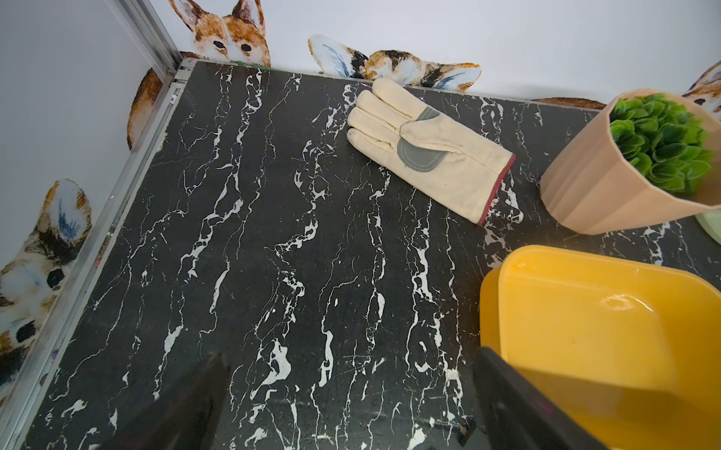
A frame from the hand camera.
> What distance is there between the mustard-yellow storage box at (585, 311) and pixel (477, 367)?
31.9 centimetres
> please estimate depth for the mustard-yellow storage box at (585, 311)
30.5 centimetres
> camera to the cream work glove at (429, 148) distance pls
37.3 centimetres
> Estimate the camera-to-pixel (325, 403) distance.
26.6 centimetres
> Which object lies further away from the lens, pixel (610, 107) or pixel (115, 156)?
Pixel (115, 156)
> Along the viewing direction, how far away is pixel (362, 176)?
36.5 centimetres
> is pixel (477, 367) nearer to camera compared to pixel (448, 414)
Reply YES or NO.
YES
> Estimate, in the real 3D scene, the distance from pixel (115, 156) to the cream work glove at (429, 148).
48.3 centimetres
